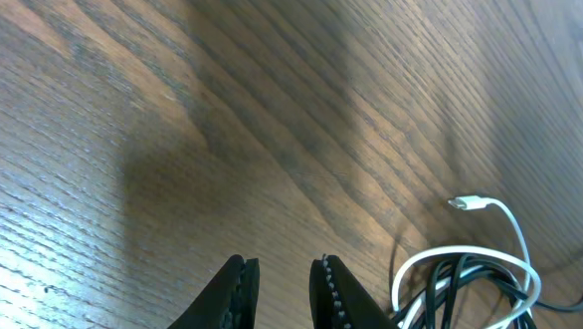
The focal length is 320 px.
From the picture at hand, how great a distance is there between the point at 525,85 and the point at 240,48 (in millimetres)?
221

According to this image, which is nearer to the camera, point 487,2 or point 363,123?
point 363,123

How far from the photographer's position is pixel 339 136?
0.171 meters

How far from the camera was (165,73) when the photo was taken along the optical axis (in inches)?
5.22

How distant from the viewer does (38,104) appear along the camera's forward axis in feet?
0.373

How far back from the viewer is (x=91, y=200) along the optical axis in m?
0.122

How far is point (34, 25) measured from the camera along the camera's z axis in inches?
4.45

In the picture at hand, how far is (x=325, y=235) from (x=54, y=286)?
0.117m

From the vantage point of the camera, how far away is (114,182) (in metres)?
0.125

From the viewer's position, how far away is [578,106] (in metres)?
0.275

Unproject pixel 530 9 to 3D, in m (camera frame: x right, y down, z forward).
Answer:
(0.181, -0.117, 0.244)

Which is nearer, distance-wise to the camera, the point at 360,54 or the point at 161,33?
the point at 161,33

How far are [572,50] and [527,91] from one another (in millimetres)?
74

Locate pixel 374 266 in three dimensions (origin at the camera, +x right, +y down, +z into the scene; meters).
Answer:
(0.046, 0.057, 0.182)

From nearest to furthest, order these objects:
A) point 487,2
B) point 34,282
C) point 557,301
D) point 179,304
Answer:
1. point 34,282
2. point 179,304
3. point 487,2
4. point 557,301

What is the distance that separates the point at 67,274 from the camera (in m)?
0.119

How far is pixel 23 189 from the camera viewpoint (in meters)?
0.112

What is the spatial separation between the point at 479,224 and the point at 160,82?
215mm

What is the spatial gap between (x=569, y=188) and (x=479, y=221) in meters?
0.117

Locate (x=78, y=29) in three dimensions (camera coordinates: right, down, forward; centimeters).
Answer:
(-8.1, -5.1, 11.9)

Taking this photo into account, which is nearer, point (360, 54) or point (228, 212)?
point (228, 212)

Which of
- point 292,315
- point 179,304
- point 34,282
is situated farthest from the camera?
point 292,315

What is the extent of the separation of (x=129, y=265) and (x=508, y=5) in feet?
0.952
